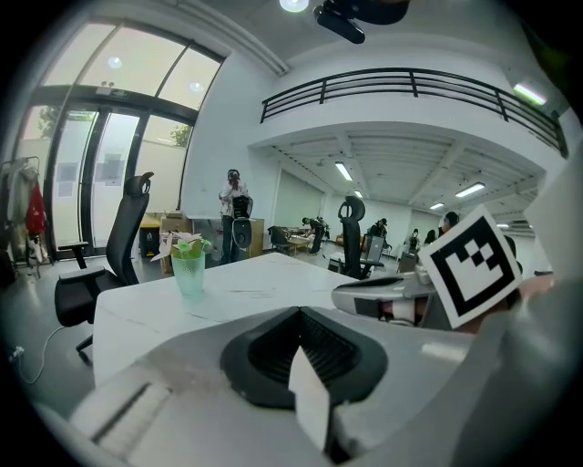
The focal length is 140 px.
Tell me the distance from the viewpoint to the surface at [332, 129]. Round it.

174 cm or so.

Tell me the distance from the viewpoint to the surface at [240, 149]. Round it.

254 cm or so.

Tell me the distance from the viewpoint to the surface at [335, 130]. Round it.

174 cm or so.

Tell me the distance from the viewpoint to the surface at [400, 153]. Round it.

205 cm or so.

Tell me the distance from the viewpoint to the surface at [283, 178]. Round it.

379 cm or so.

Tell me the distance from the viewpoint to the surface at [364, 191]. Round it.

459 cm or so.

